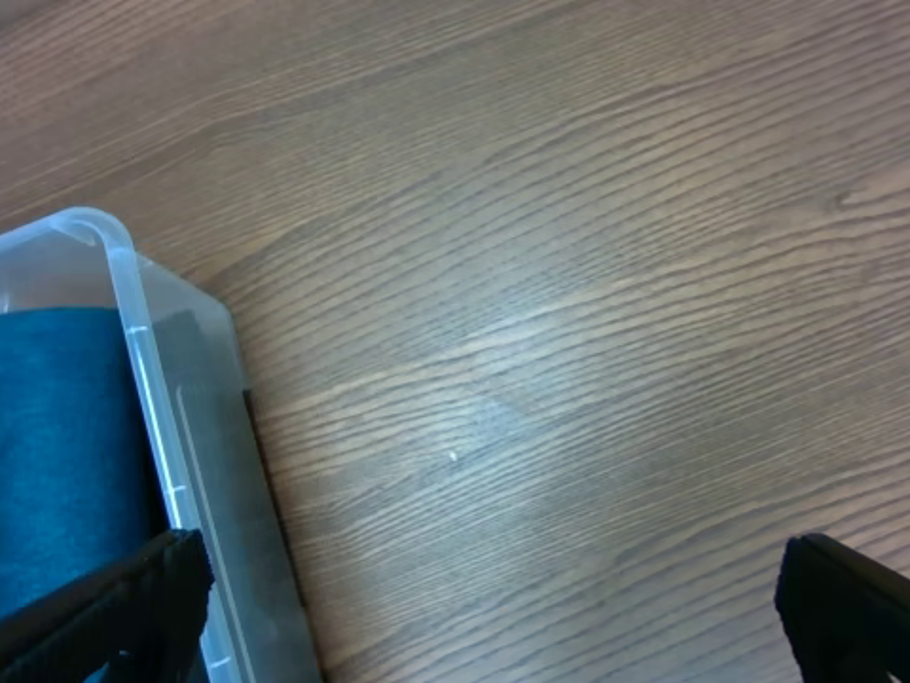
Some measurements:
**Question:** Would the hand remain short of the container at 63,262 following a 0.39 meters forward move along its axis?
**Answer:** No

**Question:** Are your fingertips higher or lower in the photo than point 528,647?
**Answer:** In the photo, the fingertips appear higher than point 528,647.

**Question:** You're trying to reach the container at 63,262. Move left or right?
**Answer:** Left, judging by the image.

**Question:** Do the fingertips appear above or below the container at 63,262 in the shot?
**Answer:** In the shot, the fingertips are below the container at 63,262.

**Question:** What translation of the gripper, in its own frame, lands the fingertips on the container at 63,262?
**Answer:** Shift 0.245 meters left, 0.033 meters down and 0.258 meters forward.

